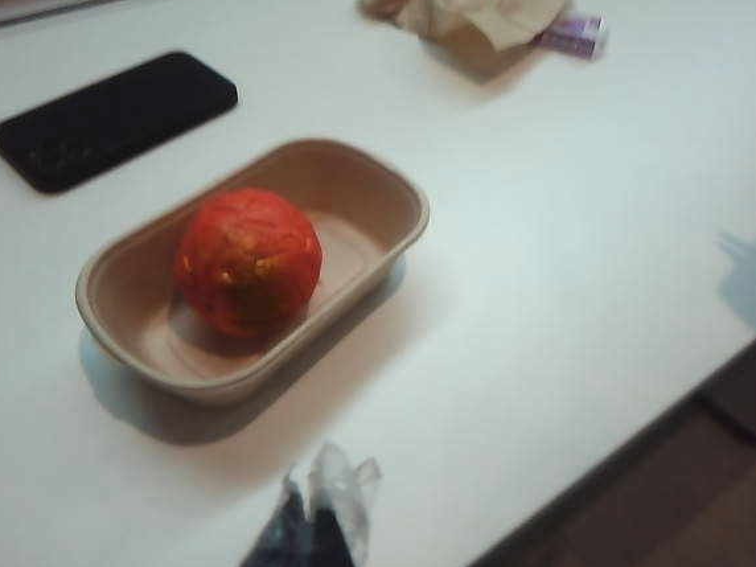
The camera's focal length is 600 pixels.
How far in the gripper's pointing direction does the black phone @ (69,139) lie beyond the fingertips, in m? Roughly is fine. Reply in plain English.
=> Projected onto the approach axis, the distance from the fingertips to the black phone @ (69,139) comes to 0.34m.
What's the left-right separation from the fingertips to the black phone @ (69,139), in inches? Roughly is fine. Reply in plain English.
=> Taken left-right from the claw, the black phone @ (69,139) is located 8in left.
